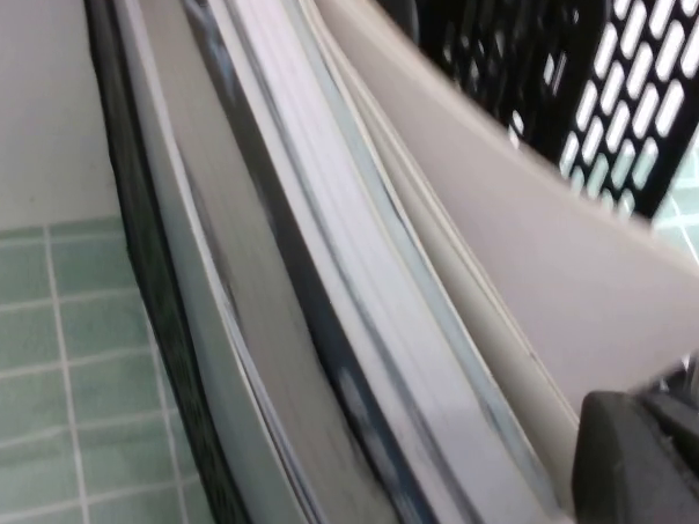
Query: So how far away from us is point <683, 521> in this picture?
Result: approximately 78 mm
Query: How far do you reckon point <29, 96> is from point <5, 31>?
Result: approximately 41 mm
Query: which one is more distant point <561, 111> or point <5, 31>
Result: point <561, 111>
